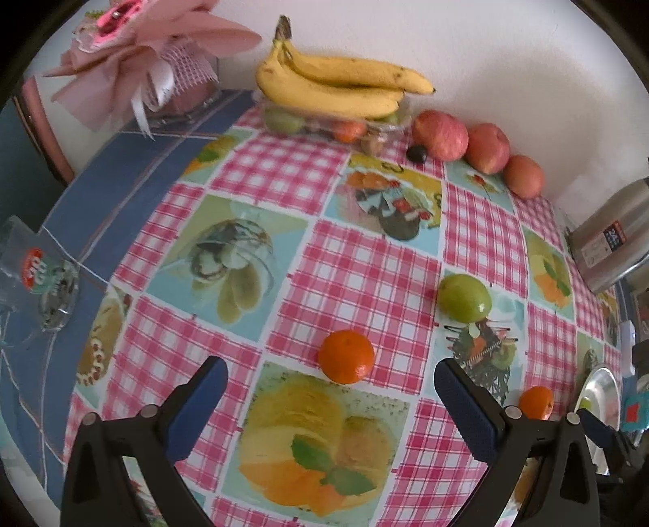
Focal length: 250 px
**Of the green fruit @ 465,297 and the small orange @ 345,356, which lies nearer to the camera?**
small orange

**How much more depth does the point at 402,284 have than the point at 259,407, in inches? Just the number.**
2.0

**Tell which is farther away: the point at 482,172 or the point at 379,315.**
point at 482,172

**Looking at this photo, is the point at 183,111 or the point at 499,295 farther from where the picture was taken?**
point at 183,111

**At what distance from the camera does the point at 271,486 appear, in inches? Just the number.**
5.1

